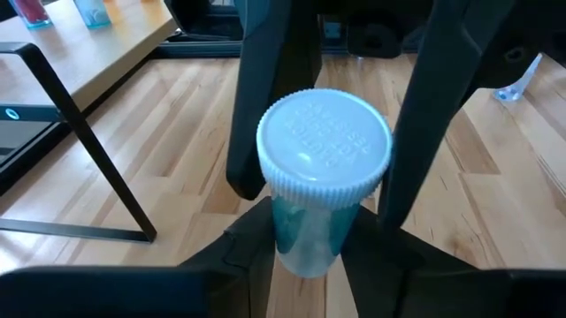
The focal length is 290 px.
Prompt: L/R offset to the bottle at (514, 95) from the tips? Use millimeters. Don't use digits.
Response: Right three hundred millimetres

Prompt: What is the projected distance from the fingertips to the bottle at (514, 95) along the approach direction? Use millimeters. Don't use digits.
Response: Two hundred ninety-seven millimetres

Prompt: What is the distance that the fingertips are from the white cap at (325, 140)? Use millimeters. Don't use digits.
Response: Fifty-five millimetres

